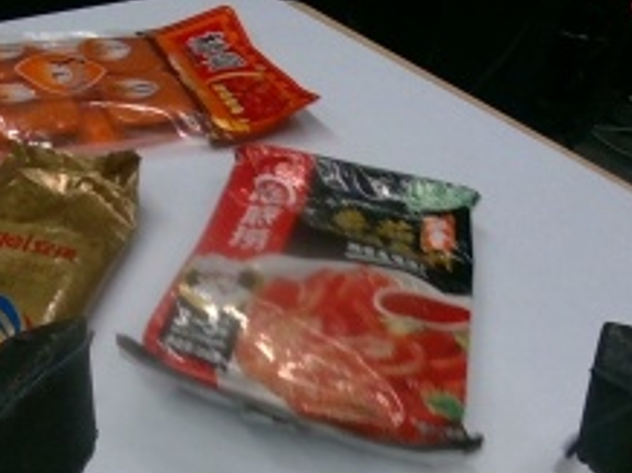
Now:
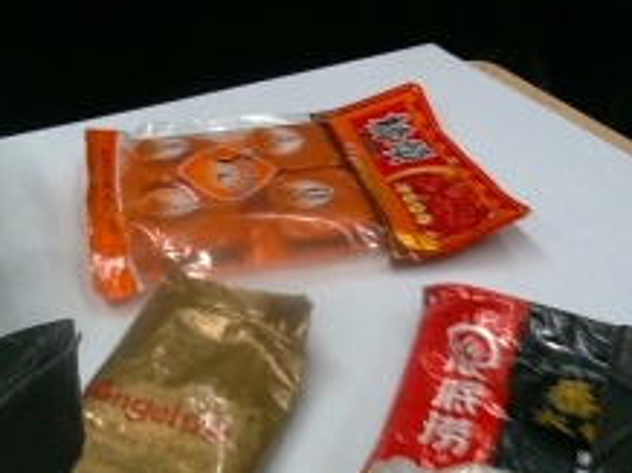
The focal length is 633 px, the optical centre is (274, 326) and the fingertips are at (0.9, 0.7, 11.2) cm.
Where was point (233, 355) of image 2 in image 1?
[75, 202]
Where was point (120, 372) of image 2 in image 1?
out of view
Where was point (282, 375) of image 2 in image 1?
[119, 217]
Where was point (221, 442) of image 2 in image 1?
[69, 259]
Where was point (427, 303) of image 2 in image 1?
[237, 158]
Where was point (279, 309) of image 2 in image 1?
[113, 166]
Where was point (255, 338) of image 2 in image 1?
[94, 191]
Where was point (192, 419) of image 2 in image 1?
[43, 244]
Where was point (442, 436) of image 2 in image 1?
[247, 240]
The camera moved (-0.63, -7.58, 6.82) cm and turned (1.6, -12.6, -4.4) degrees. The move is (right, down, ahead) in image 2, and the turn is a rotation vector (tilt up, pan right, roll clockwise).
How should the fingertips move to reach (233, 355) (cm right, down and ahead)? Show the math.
Match in image 1: (75, 202)
Lens distortion: small
Without the rotation = (75, 202) rotated by (-1.6, 12.6, 4.4) degrees = (230, 216)
Parallax in y = 216 − 355 = -139 px
Pixels from centre = 216 − 326 = -110 px
Depth = (focal length × move down − pixels from centre × move ahead) ÷ parallax = (633 × (-7.58) − (-110) × 6.82) ÷ (-139) = (-4798.14 − (-750.2)) ÷ (-139) = -4047.94 ÷ (-139) = 29.1 cm
Right of the camera = (x − centre x) × depth ÷ focal length = (233 − 274) × 29.1 ÷ 633 = -1.9 cm
Down from the camera = (y − centre y) × depth ÷ focal length = (355 − 326) × 29.1 ÷ 633 = 1.3 cm
From the fingertips = (right, down, depth) − fingertips = (-1.9, 1.3, 29.1) − (0.9, 0.7, 11.2) = (-2.8, 0.6, 17.9) cm
Would the fingertips close on that exact spot? no
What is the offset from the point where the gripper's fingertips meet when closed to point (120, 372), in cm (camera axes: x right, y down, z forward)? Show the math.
Match in image 1: out of view, so can't triangulate
Depth ≈ 27.8 cm
Right of the camera = (x − centre x) × depth ÷ focal length = (120 − 274) × 27.8 ÷ 633 = -6.8 cm
Down from the camera = (y − centre y) × depth ÷ focal length = (372 − 326) × 27.8 ÷ 633 = 2.0 cm
From the fingertips = (right, down, depth) − fingertips = (-6.8, 2.0, 27.8) − (0.9, 0.7, 11.2) = (-7.7, 1.3, 16.6) cm
Would the fingertips close on that exact spot? no
